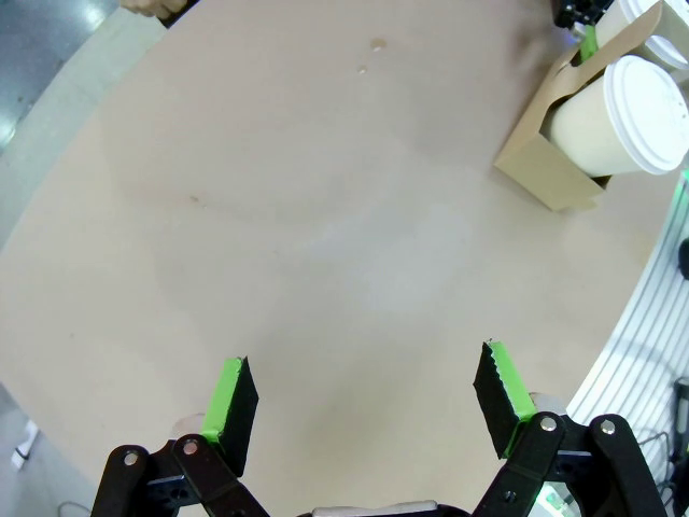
Q1. depth from camera for the carrier at pixel column 544, row 172
No need to be exact.
A1. 31 centimeters

Q2. Between pixel column 535, row 144 and pixel column 76, row 105, which is at greater depth?
A2. Pixel column 76, row 105

Q3. Please report the distance between the lens and pixel column 318, row 71. No need to be exact.
A3. 36 centimeters

Q4. Pixel column 279, row 103 or pixel column 110, row 19: which one is farther away from the camera?
A4. Pixel column 110, row 19

Q5. Tell me: pixel column 107, row 83 or pixel column 554, row 54, which is nearer the camera?
A5. Pixel column 554, row 54

Q6. Report the point-to-point distance between the carrier at pixel column 544, row 172 and pixel column 554, row 54. No need to be exact.
A6. 20 centimeters

